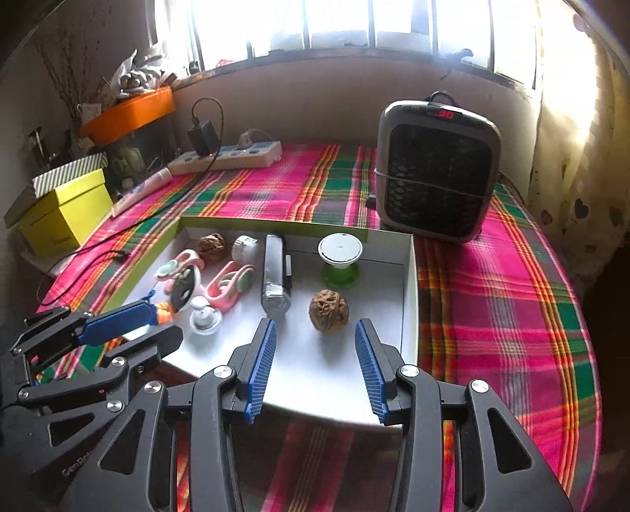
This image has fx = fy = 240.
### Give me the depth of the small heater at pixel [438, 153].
approx. 17 cm

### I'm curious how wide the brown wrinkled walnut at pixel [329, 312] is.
approx. 3 cm

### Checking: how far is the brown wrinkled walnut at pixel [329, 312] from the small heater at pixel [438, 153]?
approx. 16 cm

